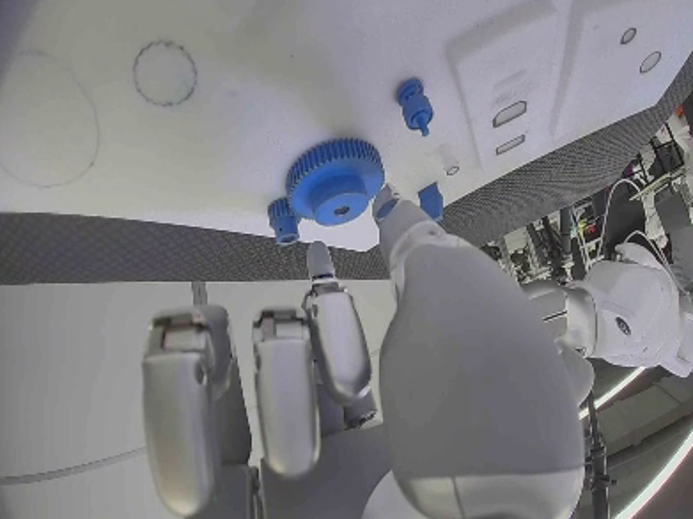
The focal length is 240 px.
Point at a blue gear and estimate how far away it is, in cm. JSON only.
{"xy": [337, 179], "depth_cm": 12.9}
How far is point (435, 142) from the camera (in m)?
0.145
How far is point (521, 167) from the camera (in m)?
0.220
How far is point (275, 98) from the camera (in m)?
0.081
